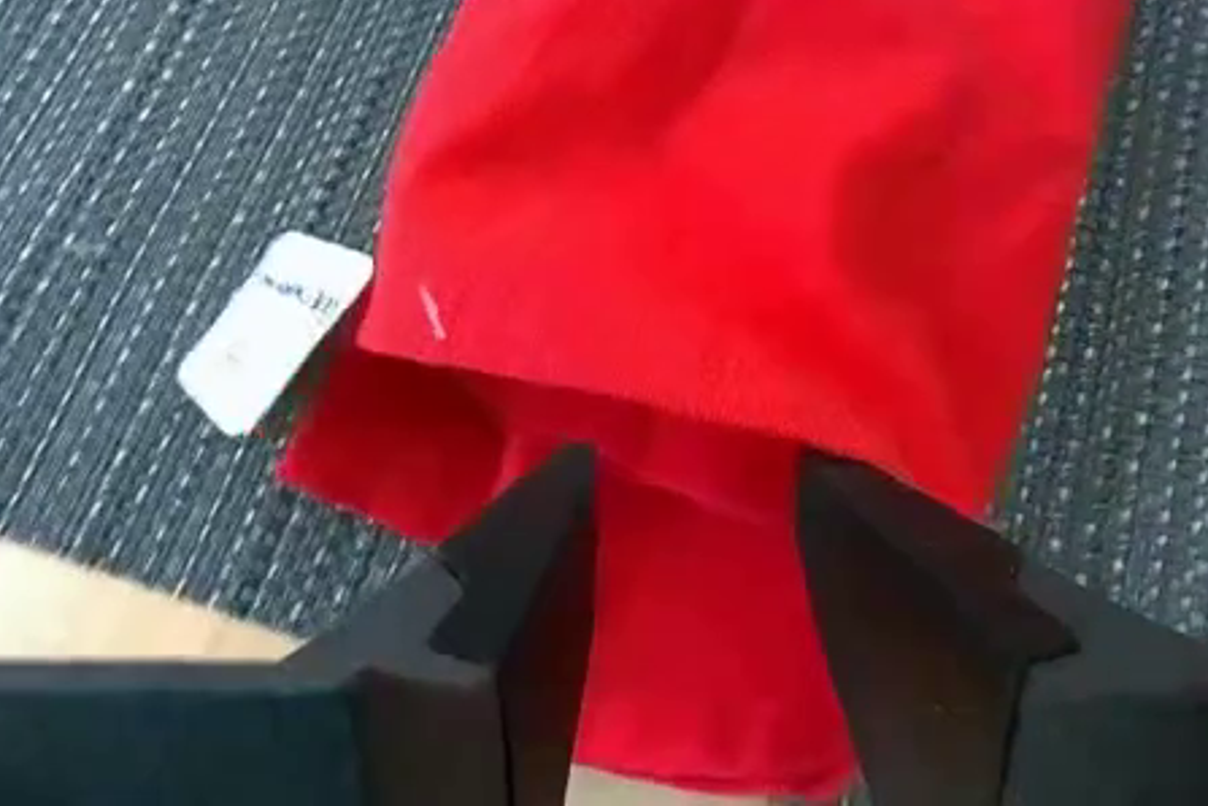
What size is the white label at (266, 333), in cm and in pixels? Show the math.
Physical span ≈ 4.1 cm
Opposite edges: (205, 414), (334, 244)
Apparent span = sqrt((334 - 205)^2 + (414 - 244)^2) = 213 px
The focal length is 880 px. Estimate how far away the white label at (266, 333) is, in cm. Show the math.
Distance from the camera = focal length * physical span / apparent span = 880 * 4.1 / 213 = 16.9 cm
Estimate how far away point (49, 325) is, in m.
0.173
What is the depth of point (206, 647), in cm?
15.9
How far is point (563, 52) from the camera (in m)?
0.133
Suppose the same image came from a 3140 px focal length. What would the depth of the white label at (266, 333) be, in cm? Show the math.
Distance from the camera = focal length * physical span / apparent span = 3140 * 4.1 / 213 = 60.4 cm
